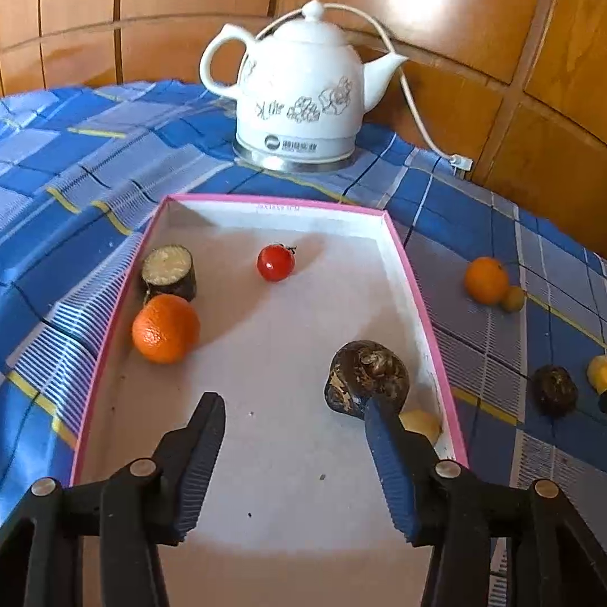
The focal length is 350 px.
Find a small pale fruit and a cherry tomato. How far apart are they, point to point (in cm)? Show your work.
Small pale fruit: pixel (420, 422), depth ≈ 16.8 cm
Cherry tomato: pixel (275, 260), depth ≈ 24.2 cm
Offset in the image plane ≈ 12.2 cm
Depth offset = 24.2 - 16.8 = 7.4 cm
Total distance = √(offset in the image plane² + depth offset²) = √(12.2² + 7.4²) = 14.3 cm
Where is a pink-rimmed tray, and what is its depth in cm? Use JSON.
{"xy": [294, 557], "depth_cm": 13.8}
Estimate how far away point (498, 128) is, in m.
0.400
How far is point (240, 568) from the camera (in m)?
0.131
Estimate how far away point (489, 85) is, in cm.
36.2
